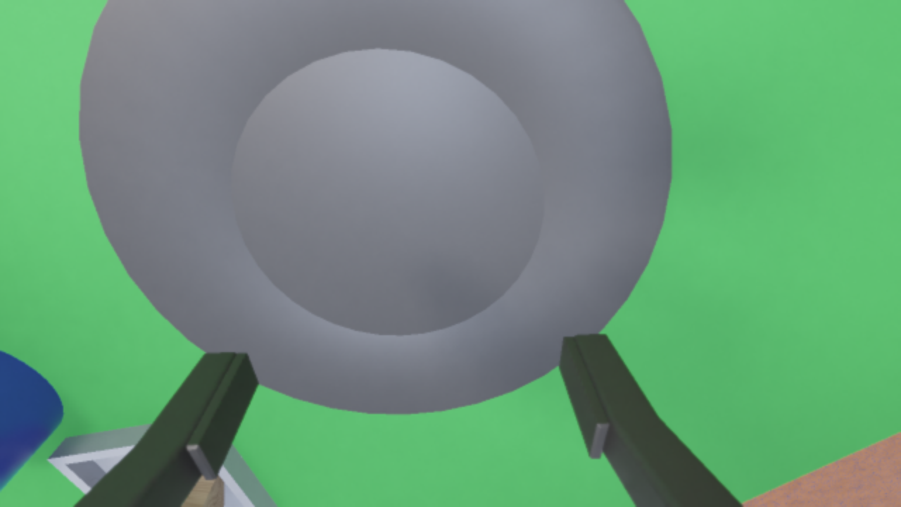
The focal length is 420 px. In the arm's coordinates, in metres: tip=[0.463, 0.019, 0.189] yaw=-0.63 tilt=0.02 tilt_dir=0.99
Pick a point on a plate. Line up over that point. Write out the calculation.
Plate: pixel (379, 183)
Spot straight below the gripper: (420, 190)
Offset right in the image ~ -0.018 m
Offset up in the image ~ 0.004 m
Image right, in the arm's axes = (cos(yaw), sin(yaw)) = (cos(-0.63), sin(-0.63)) = (0.808, -0.589)
Image up, in the arm's axes = (-sin(yaw), cos(yaw)) = (0.589, 0.808)
Move = offset right * image right + offset up * image up = -0.018 * (0.808, -0.589) + 0.004 * (0.589, 0.808) = (-0.012, 0.014) m
New position = tip + move = (0.463, 0.019) + (-0.012, 0.014) = (0.451, 0.033) m
Distance to move = sqrt((-0.012)**2 + 0.014**2) = 0.018 m
Lined up before moving (within 0.02 m)? 0.018 < 0.02, so yes
